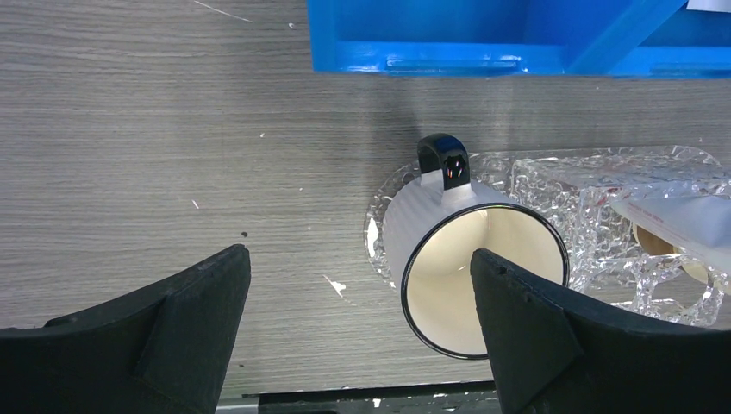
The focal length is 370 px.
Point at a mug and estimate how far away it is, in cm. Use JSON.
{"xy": [450, 217], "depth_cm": 17.6}
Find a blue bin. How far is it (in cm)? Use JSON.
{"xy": [387, 45], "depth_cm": 19.5}
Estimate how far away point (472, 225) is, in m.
0.275
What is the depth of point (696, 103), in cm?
27.6
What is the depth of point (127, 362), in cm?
7.2
